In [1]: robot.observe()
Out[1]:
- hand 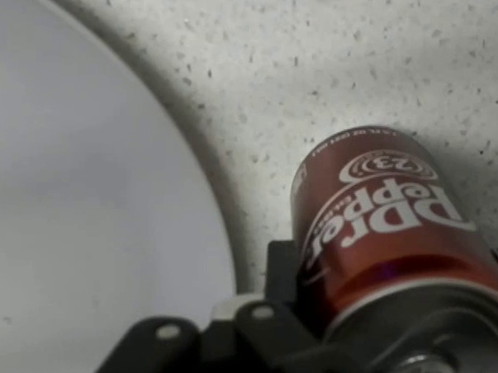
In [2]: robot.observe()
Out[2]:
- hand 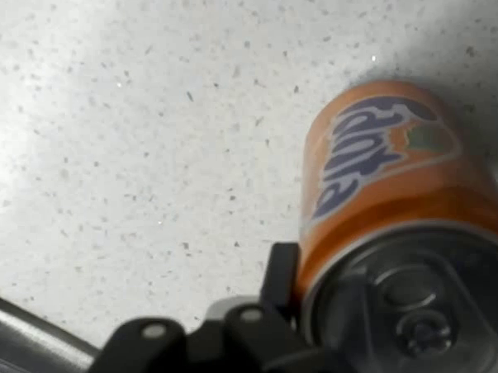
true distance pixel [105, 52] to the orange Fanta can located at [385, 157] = 11.8 cm
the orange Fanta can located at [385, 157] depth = 15.3 cm
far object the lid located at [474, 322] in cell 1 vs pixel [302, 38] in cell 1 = pixel [302, 38] in cell 1
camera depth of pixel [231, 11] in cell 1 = 20.4 cm
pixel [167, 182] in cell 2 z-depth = 24.2 cm
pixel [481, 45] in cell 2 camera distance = 20.2 cm
